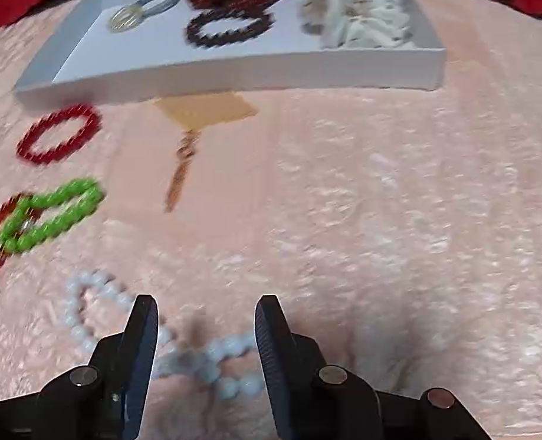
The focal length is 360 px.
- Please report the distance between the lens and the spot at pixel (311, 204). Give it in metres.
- 0.189 m
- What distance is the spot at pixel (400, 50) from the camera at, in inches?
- 8.1 in
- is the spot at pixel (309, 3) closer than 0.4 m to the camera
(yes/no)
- yes
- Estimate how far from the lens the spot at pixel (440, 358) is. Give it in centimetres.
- 14.1 cm
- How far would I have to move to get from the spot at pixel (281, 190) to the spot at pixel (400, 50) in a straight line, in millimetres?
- 123 mm
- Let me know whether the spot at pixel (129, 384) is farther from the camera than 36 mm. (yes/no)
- yes
